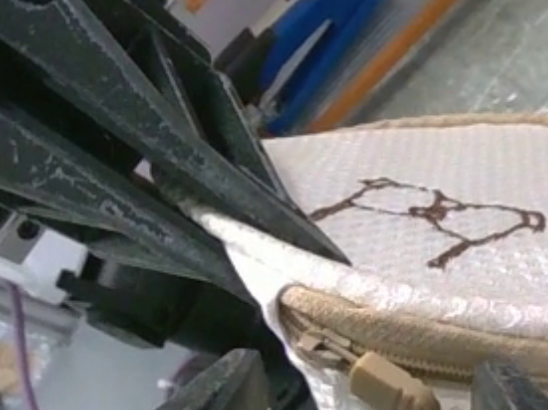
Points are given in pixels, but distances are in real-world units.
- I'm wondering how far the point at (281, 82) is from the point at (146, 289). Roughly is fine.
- Approximately 235 mm
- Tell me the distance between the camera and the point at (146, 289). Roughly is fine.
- Approximately 575 mm
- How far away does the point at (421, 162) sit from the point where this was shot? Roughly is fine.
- Approximately 229 mm
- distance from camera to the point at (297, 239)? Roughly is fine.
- Approximately 174 mm
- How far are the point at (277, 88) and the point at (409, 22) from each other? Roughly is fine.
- Approximately 140 mm
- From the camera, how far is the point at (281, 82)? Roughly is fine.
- Approximately 727 mm
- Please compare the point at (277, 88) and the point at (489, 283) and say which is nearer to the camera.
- The point at (489, 283)
